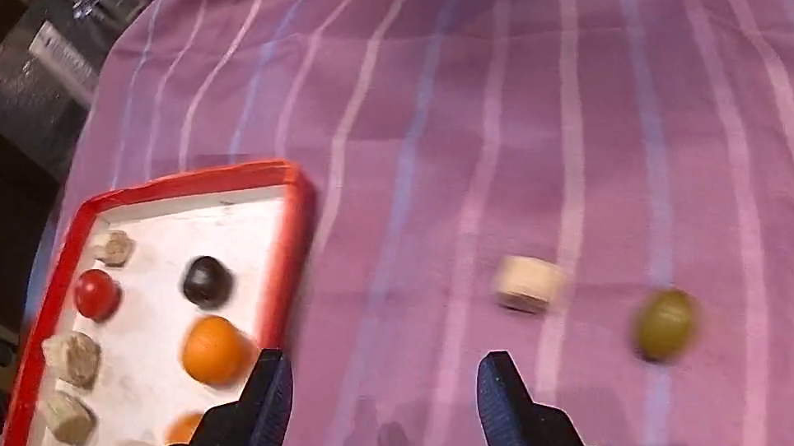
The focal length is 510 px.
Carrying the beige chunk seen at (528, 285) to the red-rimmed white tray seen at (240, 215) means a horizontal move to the left in the frame.
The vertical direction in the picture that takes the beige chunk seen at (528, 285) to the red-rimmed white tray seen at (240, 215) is up.
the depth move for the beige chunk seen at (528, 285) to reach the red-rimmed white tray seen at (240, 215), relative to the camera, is farther
